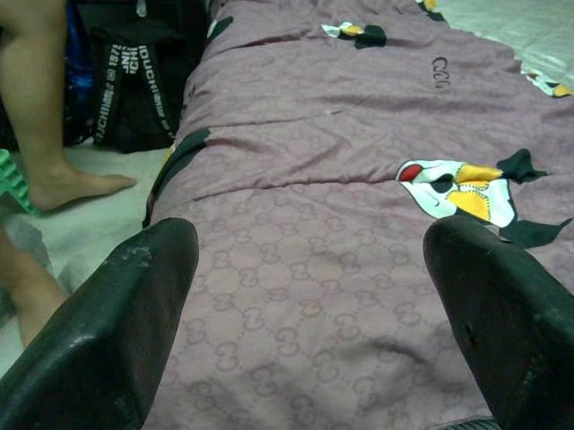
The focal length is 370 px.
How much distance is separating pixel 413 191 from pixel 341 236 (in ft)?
0.284

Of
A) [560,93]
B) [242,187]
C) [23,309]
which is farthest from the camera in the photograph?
[23,309]

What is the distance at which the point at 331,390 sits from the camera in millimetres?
193

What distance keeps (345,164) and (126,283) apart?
29.2cm

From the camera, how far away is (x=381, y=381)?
0.638ft

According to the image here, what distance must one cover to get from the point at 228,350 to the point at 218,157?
0.704 ft

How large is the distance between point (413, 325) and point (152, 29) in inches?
41.23

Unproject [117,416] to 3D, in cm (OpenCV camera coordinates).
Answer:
(-2.9, 3.4, 6.1)

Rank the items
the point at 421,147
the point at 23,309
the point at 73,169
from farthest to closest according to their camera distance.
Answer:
the point at 73,169
the point at 23,309
the point at 421,147

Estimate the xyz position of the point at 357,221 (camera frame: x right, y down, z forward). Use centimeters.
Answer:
(5.2, 0.7, 27.6)

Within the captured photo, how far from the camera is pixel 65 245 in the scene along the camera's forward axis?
2.738 feet

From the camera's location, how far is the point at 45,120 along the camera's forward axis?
78.7cm

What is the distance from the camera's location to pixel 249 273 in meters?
0.242

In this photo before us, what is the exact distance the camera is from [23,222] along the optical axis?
34.54 inches

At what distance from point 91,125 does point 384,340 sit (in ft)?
3.936

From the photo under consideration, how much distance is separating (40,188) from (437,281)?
3.173ft

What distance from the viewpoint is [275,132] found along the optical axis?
38.5 cm

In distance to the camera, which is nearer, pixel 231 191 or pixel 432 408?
pixel 432 408

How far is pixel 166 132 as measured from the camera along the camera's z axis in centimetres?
107.5

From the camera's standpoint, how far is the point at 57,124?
0.812 meters

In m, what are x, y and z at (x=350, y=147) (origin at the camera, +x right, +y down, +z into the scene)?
(0.061, -0.065, 0.361)

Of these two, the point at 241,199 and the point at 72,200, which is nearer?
the point at 241,199
